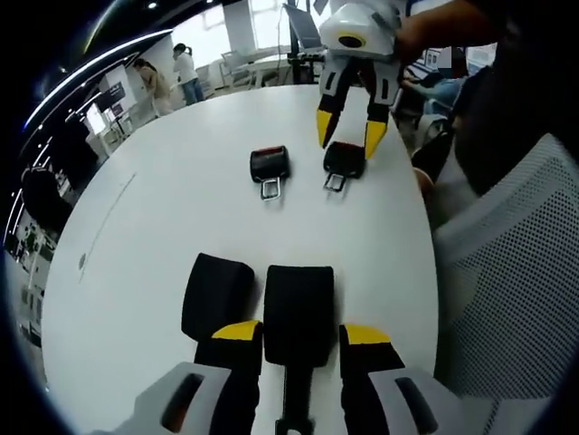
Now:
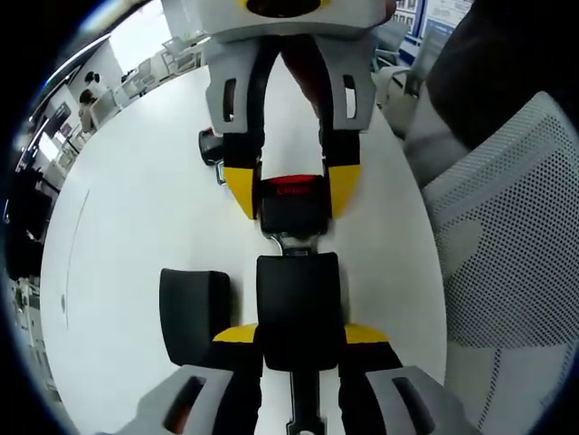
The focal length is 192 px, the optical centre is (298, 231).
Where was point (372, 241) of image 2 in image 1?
[381, 268]
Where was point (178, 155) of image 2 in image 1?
[228, 166]
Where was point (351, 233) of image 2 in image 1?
[364, 259]
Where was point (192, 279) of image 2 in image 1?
[223, 266]
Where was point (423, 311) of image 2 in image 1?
[417, 338]
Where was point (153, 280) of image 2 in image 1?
[183, 264]
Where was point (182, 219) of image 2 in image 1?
[222, 220]
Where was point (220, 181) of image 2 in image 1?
[263, 197]
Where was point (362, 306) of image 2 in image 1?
[361, 322]
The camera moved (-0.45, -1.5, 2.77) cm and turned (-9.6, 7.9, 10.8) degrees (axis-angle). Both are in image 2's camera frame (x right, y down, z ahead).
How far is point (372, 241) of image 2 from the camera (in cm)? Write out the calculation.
Match in image 1: (381, 268)
Lens distortion: too large to triangulate
Depth by eye: about 15.0 cm
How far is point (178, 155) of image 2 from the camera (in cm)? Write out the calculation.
Match in image 1: (228, 166)
Lens distortion: too large to triangulate
Depth by eye: about 19.8 cm
